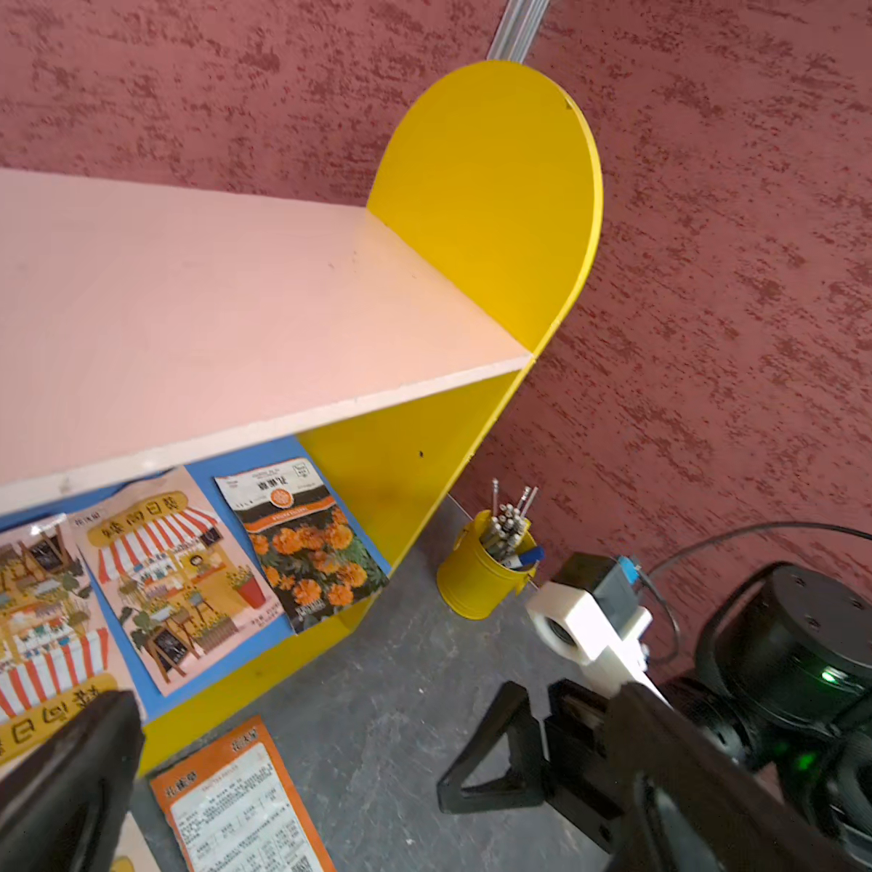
Under 63 cm from my fingertips to the sunflower bag at pixel (321, 570)? True or false? Answer: true
